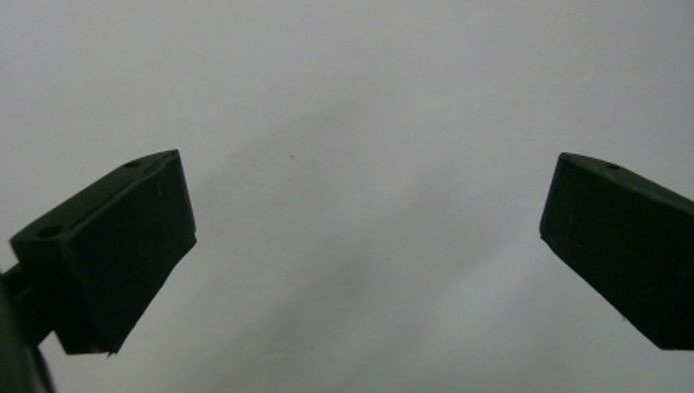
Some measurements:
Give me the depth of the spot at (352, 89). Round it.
Measured from the camera, the spot at (352, 89) is 20 centimeters away.
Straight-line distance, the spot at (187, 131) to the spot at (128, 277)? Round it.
In the real scene, the spot at (187, 131) and the spot at (128, 277) are separated by 14 centimeters, point to point.
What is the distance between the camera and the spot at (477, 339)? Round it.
The range from the camera to the spot at (477, 339) is 14 centimeters.
